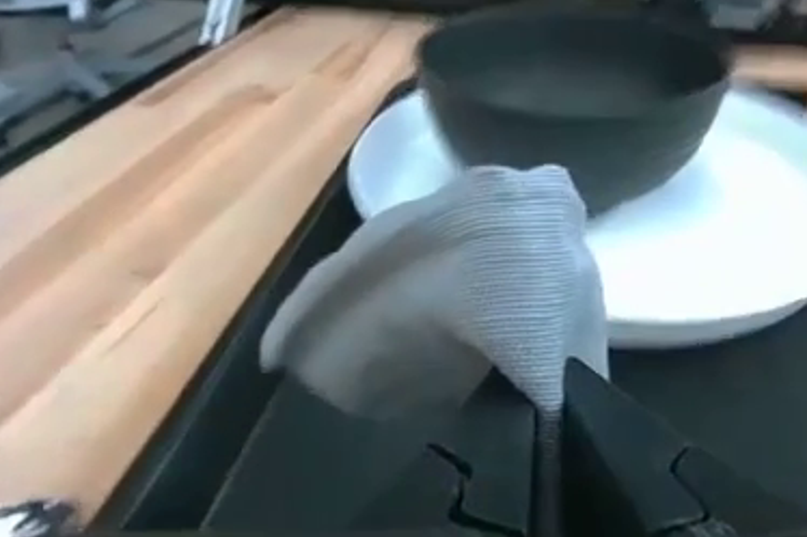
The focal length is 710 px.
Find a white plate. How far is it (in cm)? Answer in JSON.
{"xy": [734, 244], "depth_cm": 33.7}
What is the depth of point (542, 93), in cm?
39.5
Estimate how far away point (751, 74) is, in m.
0.543
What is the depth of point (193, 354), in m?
0.287
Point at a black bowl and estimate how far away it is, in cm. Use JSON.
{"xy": [581, 87], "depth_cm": 39.7}
